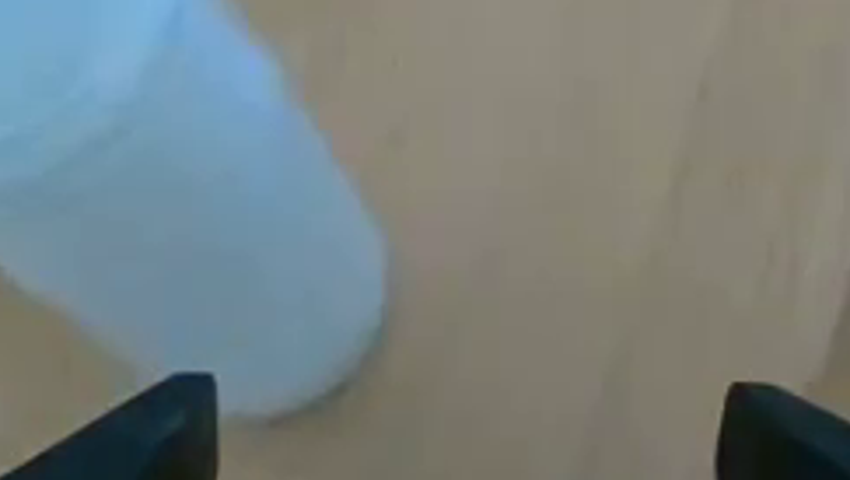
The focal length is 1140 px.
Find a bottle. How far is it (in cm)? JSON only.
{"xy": [68, 92], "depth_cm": 9.3}
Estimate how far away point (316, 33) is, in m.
0.163
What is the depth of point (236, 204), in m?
0.111
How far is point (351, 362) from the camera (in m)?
0.138
